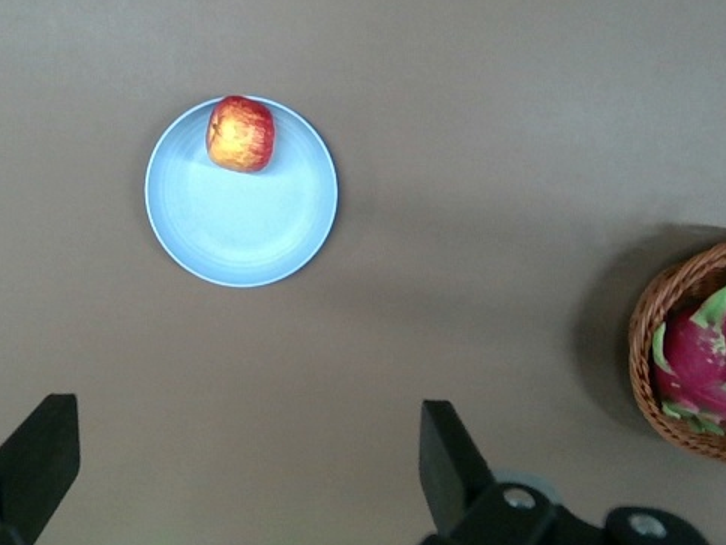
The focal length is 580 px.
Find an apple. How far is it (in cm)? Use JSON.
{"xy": [240, 135], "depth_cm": 56.0}
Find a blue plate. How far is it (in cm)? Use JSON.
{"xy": [240, 228], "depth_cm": 63.6}
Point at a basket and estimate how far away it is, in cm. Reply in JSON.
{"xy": [687, 283], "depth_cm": 59.3}
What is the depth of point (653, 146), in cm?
62.7
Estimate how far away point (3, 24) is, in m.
0.610
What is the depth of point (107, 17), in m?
0.609
